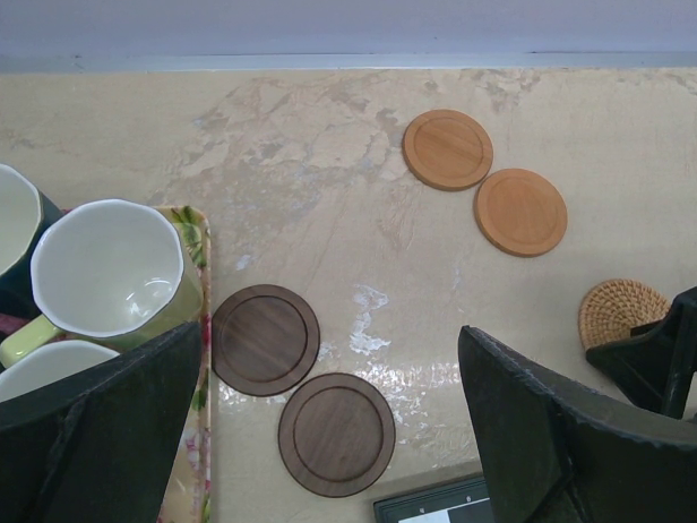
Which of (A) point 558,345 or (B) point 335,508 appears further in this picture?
(A) point 558,345

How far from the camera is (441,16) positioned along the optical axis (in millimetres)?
452

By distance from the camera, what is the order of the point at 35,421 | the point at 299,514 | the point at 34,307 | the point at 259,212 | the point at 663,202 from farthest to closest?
the point at 663,202, the point at 259,212, the point at 299,514, the point at 34,307, the point at 35,421

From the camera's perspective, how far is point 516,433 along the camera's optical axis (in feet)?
0.318

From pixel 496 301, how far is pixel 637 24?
1.213ft

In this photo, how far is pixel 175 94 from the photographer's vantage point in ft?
1.417

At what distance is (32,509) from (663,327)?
33.6cm

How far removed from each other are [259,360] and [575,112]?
1.351 feet

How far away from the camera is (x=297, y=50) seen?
0.471 m

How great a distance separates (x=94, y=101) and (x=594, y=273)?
501 millimetres

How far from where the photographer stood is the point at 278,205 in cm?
40.1

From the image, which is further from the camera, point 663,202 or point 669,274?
point 663,202

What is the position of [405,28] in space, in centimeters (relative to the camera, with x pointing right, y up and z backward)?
(6.0, 24.6, -46.4)

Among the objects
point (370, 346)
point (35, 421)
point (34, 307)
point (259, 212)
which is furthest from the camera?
point (259, 212)

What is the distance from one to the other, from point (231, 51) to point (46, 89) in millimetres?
180

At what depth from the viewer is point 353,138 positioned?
432 millimetres

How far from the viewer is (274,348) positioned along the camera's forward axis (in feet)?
1.160

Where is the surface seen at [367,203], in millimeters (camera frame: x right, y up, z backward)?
(17, 54, -410)

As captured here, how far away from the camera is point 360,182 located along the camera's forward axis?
16.39 inches

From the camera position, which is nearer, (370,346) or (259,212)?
(370,346)

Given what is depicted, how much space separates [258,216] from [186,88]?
158mm

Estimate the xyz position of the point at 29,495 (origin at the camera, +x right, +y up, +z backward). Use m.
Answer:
(-0.050, -0.037, -0.069)

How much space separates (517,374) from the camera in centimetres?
9.9
